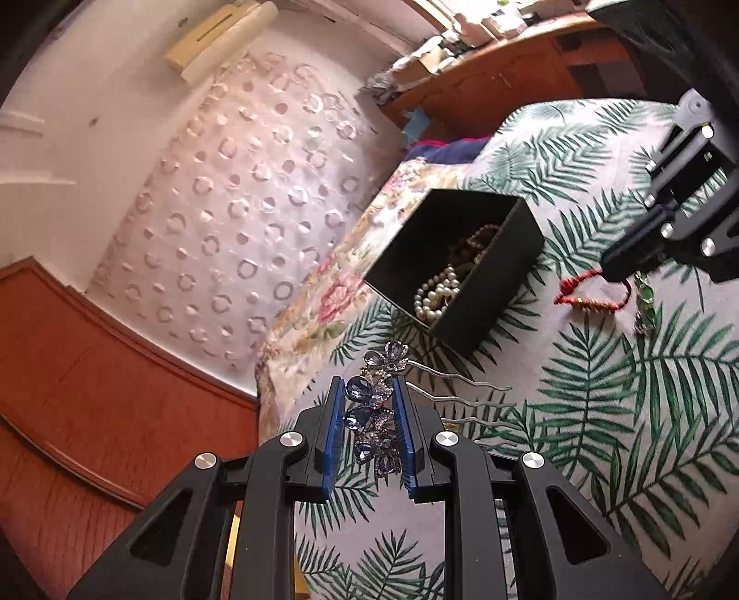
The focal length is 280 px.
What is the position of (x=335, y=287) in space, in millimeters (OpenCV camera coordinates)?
(-142, -114, 1201)

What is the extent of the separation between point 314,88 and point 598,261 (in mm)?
2195

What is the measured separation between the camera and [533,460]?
6.3 cm

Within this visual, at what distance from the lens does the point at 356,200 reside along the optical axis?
2008 millimetres

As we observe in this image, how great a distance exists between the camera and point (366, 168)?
192.0cm

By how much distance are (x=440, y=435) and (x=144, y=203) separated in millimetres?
2226

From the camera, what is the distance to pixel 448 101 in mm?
1303

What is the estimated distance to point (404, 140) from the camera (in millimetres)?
1625

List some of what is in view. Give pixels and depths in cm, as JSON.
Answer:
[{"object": "black open box", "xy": [508, 277], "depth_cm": 19.9}]

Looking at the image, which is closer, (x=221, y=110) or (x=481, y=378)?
(x=481, y=378)

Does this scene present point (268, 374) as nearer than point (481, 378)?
No

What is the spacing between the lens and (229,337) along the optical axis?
78.22 inches

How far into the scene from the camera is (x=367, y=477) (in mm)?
228

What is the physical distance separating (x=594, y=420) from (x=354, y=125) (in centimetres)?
221.1

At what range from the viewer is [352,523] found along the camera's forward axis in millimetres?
208

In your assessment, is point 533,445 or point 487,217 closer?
point 533,445

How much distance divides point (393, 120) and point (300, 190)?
92.3 cm

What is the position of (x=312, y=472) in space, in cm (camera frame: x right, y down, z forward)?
(-1.6, 4.4, 7.0)
